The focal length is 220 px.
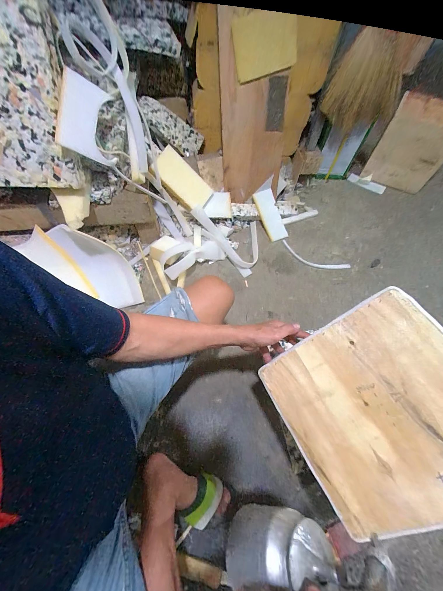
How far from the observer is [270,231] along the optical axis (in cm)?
104.0

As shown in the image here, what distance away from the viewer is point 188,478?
0.522 m

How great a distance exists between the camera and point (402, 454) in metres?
0.349

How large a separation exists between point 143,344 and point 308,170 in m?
1.139

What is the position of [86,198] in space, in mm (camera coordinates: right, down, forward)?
(-424, -305, 705)

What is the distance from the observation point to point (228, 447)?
62.0 centimetres

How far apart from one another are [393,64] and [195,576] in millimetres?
1821

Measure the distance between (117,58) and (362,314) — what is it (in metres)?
0.955

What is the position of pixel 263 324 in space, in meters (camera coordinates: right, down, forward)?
(0.088, 0.061, 0.465)

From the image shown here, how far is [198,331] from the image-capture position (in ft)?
1.375

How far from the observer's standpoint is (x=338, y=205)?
120.0cm

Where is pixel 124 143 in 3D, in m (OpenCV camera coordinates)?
(-0.321, -0.502, 0.742)

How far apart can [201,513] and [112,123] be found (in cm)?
112.6

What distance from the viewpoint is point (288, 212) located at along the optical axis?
1058 millimetres

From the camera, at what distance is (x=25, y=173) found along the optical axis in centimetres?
63.8

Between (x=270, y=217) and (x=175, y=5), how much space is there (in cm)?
73.5

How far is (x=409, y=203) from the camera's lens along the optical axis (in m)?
1.187

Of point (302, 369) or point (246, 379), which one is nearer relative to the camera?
point (302, 369)

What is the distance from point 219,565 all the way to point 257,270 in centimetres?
84.8

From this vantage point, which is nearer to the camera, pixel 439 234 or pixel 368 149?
pixel 439 234

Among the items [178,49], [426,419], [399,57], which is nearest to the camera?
[426,419]

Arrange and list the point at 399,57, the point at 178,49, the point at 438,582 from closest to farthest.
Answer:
the point at 438,582 < the point at 178,49 < the point at 399,57
